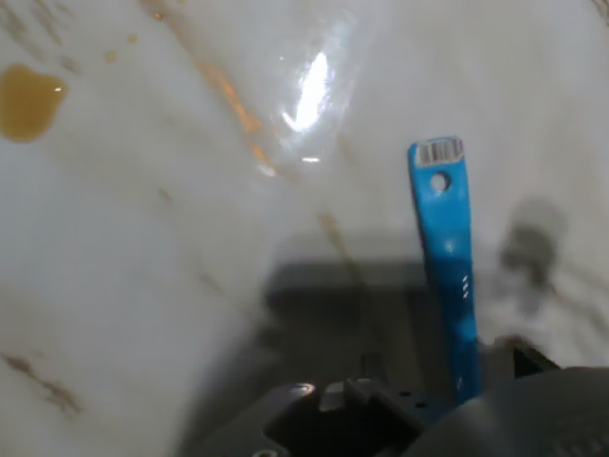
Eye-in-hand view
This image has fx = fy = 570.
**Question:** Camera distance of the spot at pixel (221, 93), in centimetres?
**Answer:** 26.8

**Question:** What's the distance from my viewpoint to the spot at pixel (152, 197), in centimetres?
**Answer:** 27.2

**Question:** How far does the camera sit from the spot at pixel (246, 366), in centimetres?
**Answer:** 27.8

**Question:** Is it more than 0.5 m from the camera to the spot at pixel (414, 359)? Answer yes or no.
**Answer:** no

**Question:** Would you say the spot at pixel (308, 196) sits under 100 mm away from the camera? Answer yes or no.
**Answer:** no

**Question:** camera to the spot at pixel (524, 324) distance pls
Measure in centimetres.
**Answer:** 27.8

